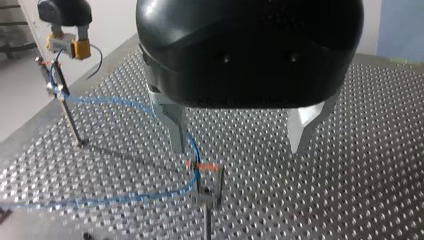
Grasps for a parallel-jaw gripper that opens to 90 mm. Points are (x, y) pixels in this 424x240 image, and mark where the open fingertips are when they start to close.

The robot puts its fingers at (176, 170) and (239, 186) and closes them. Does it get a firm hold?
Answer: Yes

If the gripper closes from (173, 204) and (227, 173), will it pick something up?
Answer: Yes

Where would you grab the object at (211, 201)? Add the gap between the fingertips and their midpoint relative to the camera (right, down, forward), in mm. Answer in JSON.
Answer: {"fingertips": [[188, 183], [232, 182]], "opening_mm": 48, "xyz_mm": [-4, 61, 327]}

